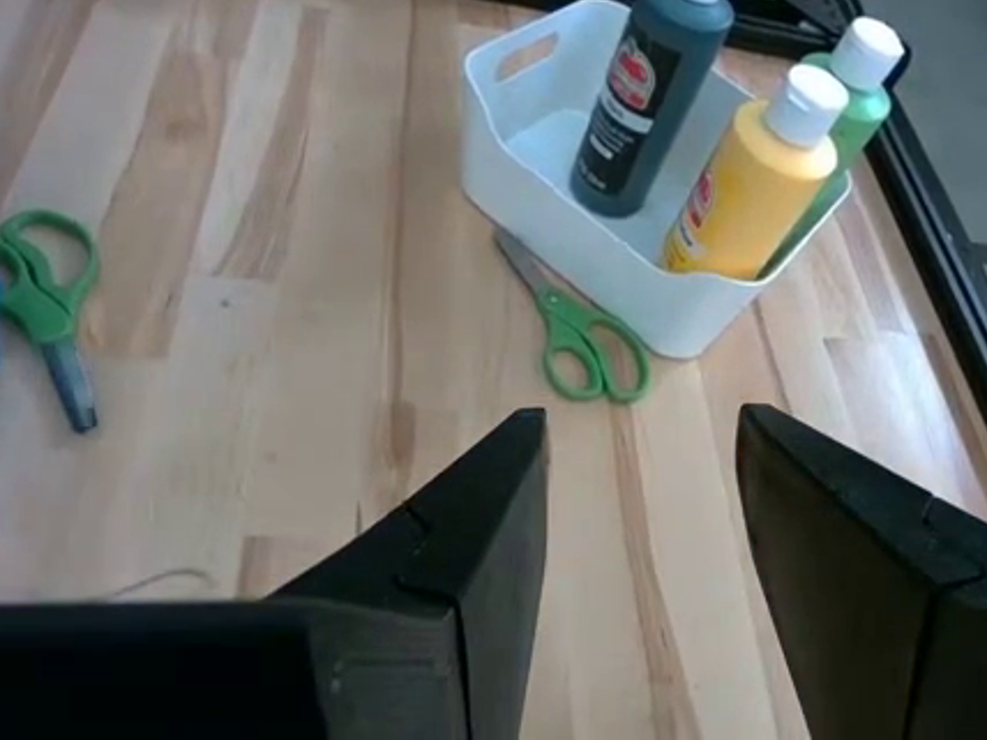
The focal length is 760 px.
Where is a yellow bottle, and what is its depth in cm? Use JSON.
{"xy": [771, 164], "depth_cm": 30.8}
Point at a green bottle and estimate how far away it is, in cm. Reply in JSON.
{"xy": [863, 58], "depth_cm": 34.2}
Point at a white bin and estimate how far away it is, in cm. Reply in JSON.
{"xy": [526, 109], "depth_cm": 46.8}
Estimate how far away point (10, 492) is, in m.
0.287
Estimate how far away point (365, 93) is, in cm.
46.9
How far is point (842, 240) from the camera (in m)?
0.521
